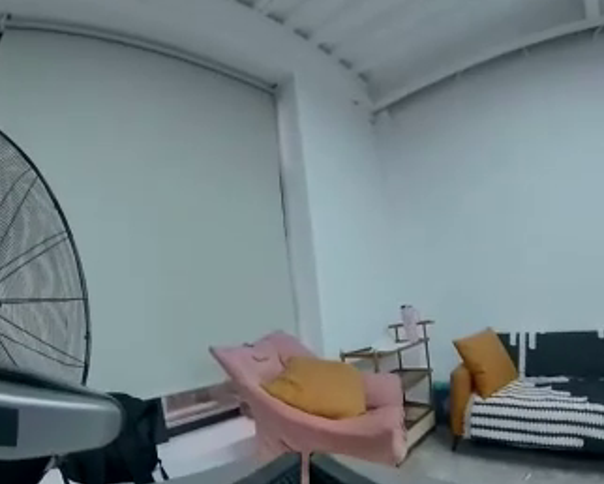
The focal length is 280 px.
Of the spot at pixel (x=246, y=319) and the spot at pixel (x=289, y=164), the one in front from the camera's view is the spot at pixel (x=246, y=319).
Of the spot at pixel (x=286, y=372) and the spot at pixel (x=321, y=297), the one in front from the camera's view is the spot at pixel (x=286, y=372).
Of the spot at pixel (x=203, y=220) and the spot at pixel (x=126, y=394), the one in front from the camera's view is the spot at pixel (x=126, y=394).
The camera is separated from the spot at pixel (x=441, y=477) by 1.03 metres.
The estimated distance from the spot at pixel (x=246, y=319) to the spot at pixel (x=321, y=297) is 0.46 metres.
